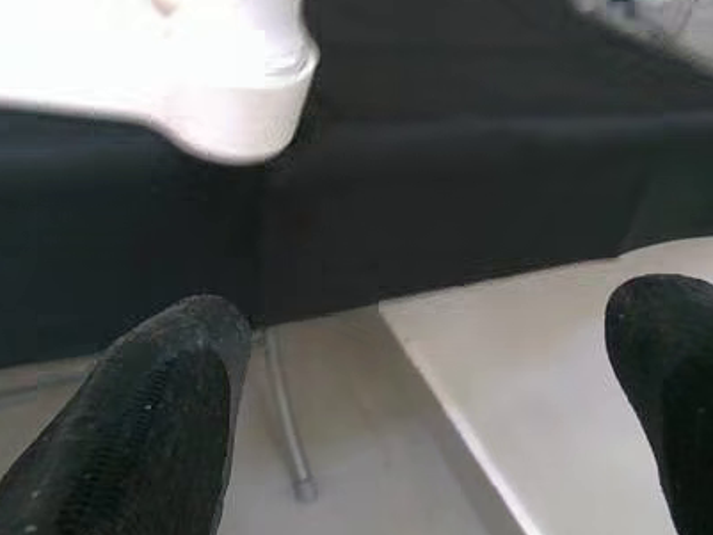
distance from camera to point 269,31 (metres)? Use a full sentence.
In this image, the depth of point 269,31 is roughly 0.259 m.
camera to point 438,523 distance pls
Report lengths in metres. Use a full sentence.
In camera coordinates, point 438,523 has a depth of 0.931 m.
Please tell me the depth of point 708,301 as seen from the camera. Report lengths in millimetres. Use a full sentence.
Seen from the camera, point 708,301 lies at a depth of 86 mm.
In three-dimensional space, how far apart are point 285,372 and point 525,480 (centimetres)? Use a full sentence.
From point 285,372 to point 525,480 it is 34.2 cm.
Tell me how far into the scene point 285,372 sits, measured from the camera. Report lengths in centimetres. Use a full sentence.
Point 285,372 lies at roughly 100.3 cm from the camera.
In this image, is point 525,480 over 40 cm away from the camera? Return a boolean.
true
